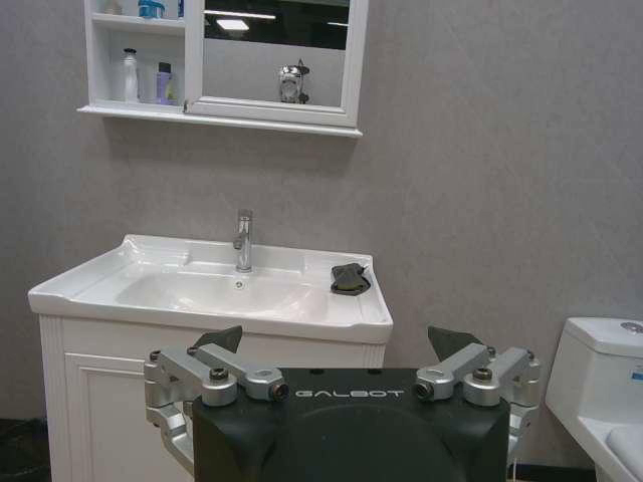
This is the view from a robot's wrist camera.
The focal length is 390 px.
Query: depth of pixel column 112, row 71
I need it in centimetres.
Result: Around 117.8 cm.
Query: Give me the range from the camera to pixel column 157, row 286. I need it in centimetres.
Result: The depth is 115.7 cm.
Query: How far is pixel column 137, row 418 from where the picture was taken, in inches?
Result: Its depth is about 35.9 in.
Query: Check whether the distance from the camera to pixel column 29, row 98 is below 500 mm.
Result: No.
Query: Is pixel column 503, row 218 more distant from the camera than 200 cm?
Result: No.
